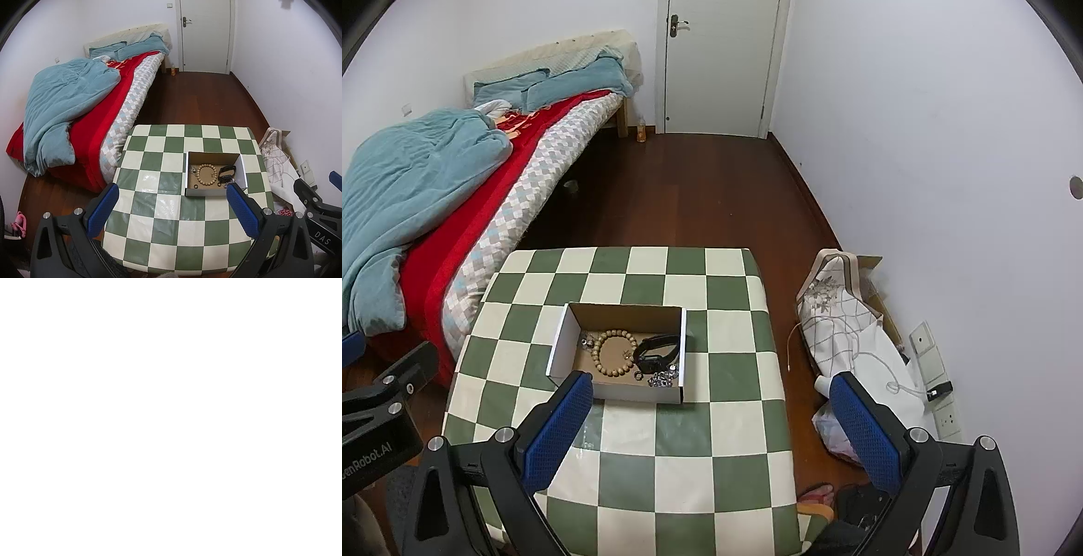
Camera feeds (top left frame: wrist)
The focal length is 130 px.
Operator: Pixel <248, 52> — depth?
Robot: 121.3 centimetres.
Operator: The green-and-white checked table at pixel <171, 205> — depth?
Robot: 37.2 centimetres.
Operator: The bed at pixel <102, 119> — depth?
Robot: 57.6 centimetres.
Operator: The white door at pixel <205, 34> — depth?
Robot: 150.1 centimetres.
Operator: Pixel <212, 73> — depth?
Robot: 207.2 centimetres.
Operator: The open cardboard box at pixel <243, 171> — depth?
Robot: 35.1 centimetres.
